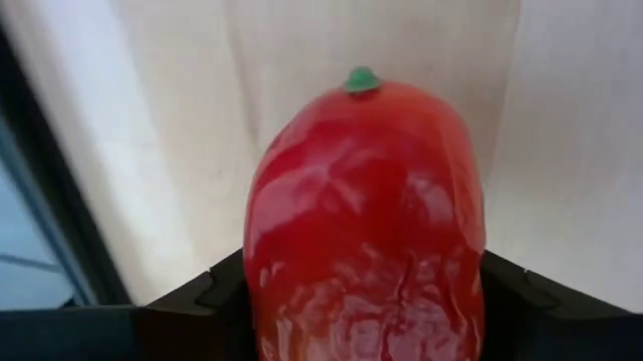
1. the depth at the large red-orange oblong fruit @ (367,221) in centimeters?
6.1 cm.
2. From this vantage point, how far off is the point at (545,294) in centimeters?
6.3 cm.
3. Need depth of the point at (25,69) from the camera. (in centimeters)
14.9 cm.
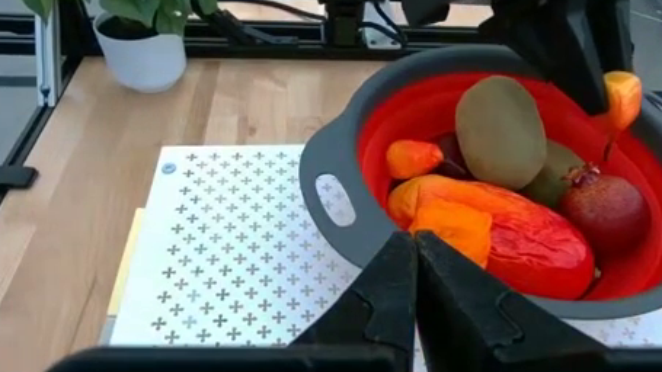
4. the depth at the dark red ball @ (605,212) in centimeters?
24.3 cm.
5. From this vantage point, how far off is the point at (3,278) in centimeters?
43.2 cm.
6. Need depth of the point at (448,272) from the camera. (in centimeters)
8.0 cm.
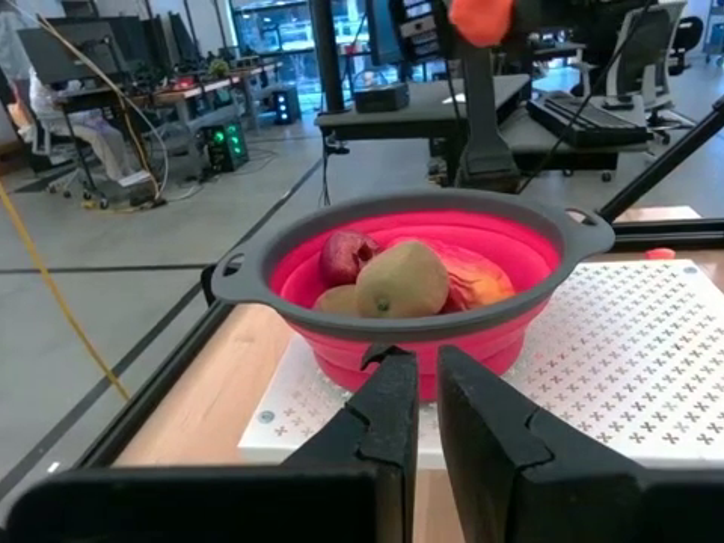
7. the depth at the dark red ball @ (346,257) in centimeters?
32.2 cm.
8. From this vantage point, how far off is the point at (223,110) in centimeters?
516.2 cm.
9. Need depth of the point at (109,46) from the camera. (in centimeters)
397.6 cm.
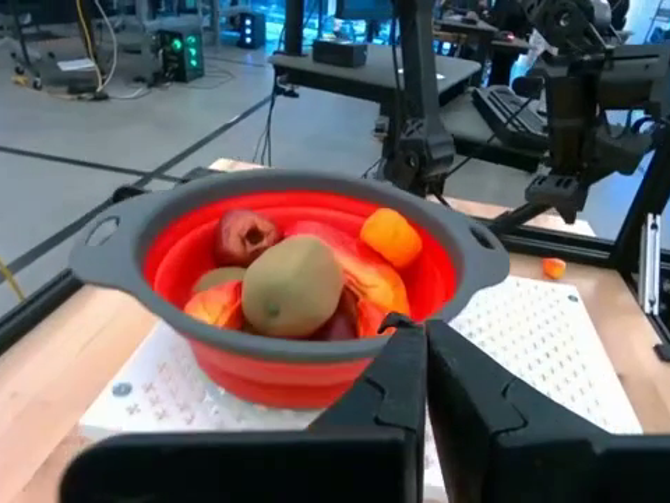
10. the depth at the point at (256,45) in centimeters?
588.8 cm.
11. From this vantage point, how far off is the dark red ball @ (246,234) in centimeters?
28.6 cm.
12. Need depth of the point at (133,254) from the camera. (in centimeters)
23.2 cm.
